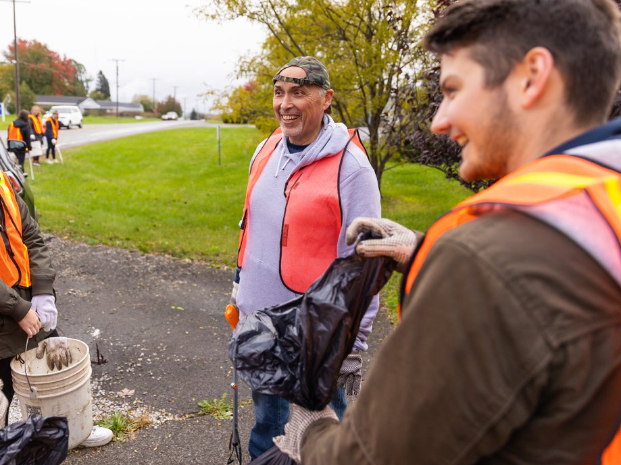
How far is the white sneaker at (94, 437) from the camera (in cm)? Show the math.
Edge pixels: (78, 446), (112, 431)
Real span across the line of sight ~ 26.2 cm
Span in pixels = sqrt((112 - 78)**2 + (446 - 431)**2) = 37 px
Focal length ~ 490 px
Depth = focal length * real span / span in pixels = 490 * 26.2 / 37 = 347.0 cm
